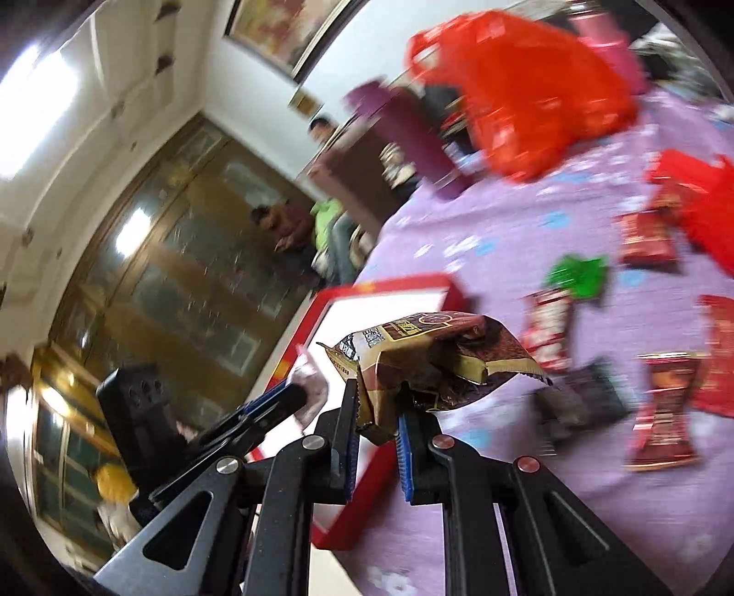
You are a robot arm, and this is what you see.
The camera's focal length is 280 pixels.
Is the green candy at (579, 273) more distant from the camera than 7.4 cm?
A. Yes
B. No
A. Yes
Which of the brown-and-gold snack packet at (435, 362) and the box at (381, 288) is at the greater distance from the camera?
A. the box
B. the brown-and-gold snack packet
A. the box
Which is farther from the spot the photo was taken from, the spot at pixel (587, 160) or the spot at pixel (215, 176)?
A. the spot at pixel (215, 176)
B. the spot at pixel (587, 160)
A. the spot at pixel (215, 176)
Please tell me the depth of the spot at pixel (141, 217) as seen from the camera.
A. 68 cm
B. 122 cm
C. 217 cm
C. 217 cm
